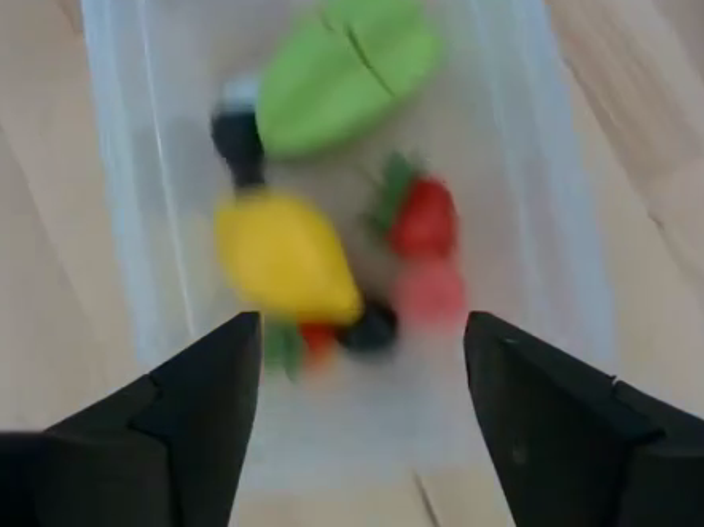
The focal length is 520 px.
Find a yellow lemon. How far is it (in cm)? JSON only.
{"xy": [277, 242], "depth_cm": 17.6}
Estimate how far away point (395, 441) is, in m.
0.207
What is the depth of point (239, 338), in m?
0.088
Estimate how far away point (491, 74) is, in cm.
21.6
